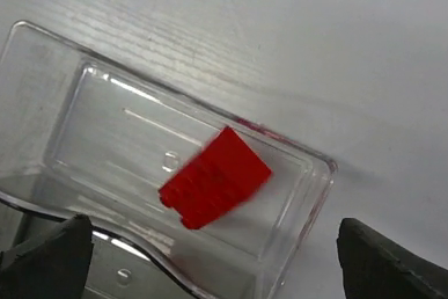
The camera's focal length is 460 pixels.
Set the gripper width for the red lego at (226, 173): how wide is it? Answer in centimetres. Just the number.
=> 3.5
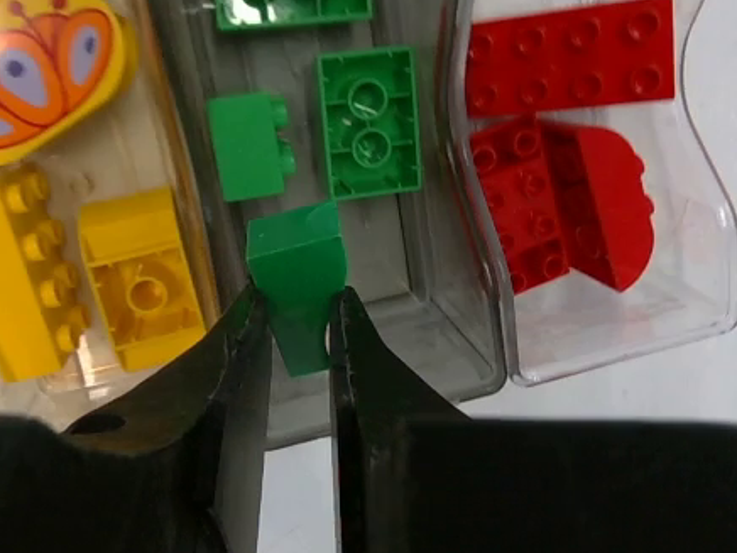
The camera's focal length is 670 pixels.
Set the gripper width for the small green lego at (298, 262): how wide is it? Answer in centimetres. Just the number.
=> 1.6
